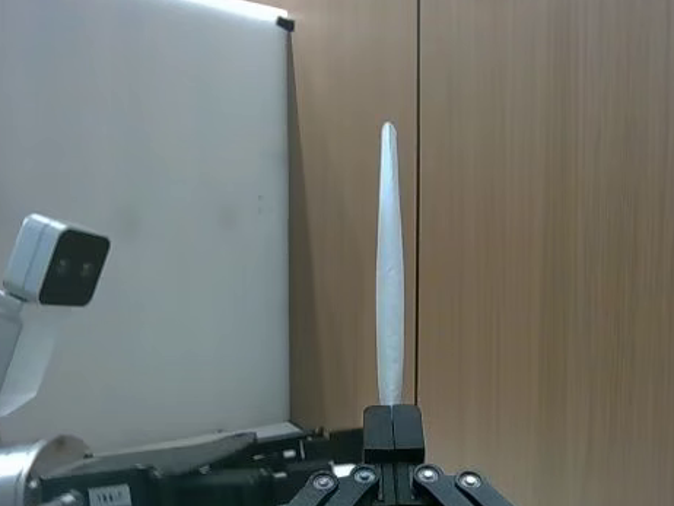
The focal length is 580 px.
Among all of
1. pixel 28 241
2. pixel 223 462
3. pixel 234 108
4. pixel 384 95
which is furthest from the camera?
pixel 234 108

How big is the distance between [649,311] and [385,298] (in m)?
0.32

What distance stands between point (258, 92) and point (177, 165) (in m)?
0.17

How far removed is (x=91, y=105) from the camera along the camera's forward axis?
2.575 ft

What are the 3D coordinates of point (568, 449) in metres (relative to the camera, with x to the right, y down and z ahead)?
(0.197, 0.168, 0.472)

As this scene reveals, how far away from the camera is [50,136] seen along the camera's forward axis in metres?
0.76

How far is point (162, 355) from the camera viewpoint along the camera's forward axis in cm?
84.8

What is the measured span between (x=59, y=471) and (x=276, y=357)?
0.68 m

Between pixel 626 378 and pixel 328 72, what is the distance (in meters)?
0.58

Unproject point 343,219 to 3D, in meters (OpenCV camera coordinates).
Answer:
(0.010, -0.045, 0.795)

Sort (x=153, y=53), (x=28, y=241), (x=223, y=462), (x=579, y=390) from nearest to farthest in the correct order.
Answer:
(x=223, y=462) < (x=28, y=241) < (x=579, y=390) < (x=153, y=53)

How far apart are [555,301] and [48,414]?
0.67 metres

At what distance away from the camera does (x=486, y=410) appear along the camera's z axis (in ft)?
1.83

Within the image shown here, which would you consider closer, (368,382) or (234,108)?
(368,382)

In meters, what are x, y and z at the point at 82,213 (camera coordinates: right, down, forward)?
(-0.342, -0.052, 0.785)

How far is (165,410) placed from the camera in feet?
2.80

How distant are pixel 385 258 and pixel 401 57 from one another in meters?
0.54

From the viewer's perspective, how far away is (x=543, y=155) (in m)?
0.49

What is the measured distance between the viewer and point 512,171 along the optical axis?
52.5 cm

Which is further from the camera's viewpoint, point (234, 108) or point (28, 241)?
point (234, 108)

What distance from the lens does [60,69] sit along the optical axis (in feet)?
2.51

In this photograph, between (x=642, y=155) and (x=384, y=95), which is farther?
(x=384, y=95)

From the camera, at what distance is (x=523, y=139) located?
0.51 metres
